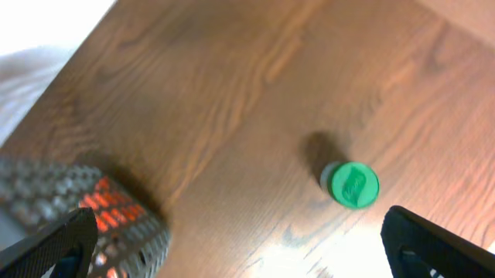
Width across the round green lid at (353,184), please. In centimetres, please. The estimated width of the round green lid at (353,184) is 7 cm.
